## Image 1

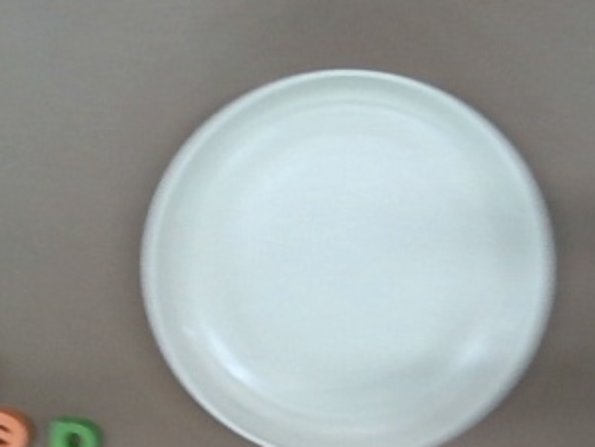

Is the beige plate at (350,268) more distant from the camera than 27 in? No.
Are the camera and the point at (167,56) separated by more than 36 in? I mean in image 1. No.
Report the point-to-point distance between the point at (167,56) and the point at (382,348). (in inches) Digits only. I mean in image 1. 7
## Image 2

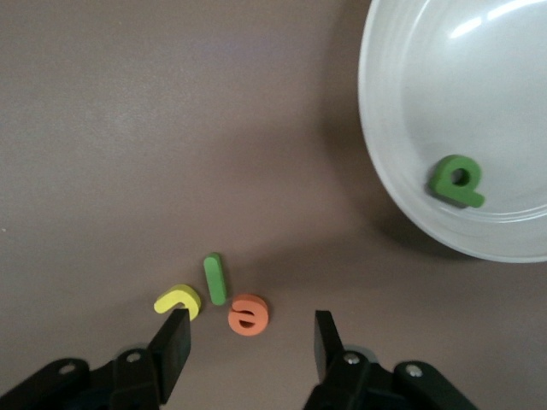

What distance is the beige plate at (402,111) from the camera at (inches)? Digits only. 7
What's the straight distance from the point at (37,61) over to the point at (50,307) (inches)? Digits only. 6
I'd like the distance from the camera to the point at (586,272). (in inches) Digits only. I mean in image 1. 16
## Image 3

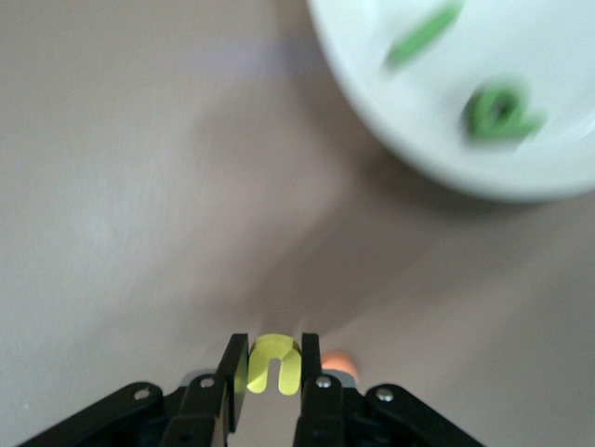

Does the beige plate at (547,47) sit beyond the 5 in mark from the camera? Yes.
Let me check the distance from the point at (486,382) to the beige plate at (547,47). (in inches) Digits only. 7
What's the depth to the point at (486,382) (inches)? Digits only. 8
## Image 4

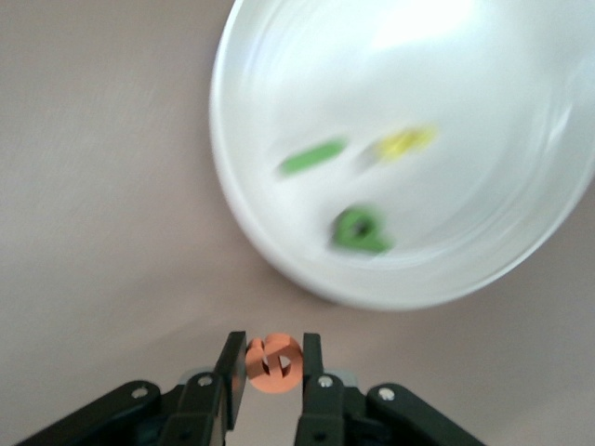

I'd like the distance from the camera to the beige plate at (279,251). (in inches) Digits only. 7
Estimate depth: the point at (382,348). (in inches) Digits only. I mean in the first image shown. 16
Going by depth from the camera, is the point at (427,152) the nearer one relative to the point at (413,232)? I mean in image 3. Yes.
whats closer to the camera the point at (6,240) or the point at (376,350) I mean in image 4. point at (6,240)
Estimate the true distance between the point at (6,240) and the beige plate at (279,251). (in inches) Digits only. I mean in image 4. 6
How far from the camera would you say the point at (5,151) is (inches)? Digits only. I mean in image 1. 16
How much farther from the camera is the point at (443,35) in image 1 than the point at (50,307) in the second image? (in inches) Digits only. 7
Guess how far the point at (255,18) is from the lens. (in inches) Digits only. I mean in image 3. 6
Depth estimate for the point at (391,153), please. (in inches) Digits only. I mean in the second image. 7
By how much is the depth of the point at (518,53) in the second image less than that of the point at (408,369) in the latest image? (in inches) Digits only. 3
